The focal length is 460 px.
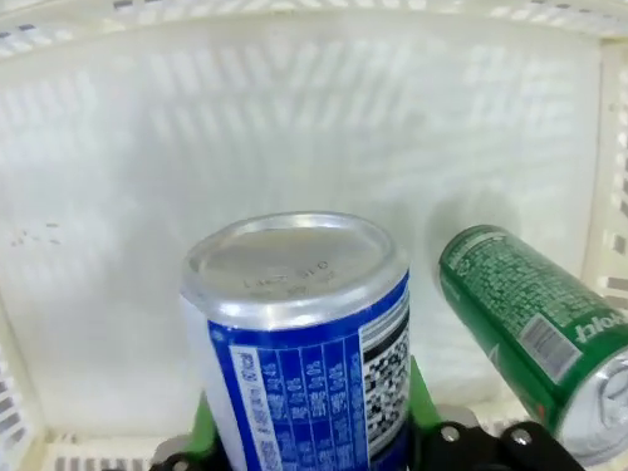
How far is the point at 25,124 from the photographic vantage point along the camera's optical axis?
19.8 cm

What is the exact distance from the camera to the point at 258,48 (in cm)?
19.9

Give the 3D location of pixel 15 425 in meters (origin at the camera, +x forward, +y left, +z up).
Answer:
(0.221, 0.187, -0.113)

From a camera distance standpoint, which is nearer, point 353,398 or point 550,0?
point 353,398

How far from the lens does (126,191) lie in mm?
215

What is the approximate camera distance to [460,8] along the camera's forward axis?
6.97 inches

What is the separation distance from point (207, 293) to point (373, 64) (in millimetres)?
154

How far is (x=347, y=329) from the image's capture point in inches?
3.47

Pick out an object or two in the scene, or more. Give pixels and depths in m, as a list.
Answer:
- blue can (304,387): 0.090 m
- green can (516,299): 0.168 m

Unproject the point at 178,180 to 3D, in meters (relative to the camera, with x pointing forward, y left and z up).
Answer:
(0.215, 0.066, 0.028)

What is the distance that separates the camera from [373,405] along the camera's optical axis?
96mm

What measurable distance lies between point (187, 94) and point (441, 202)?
0.14m

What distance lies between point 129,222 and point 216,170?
53mm

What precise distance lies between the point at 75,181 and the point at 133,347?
0.10 metres

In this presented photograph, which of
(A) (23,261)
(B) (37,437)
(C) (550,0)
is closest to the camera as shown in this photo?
(C) (550,0)

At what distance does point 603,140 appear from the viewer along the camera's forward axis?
221mm

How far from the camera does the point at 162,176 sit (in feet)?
0.70
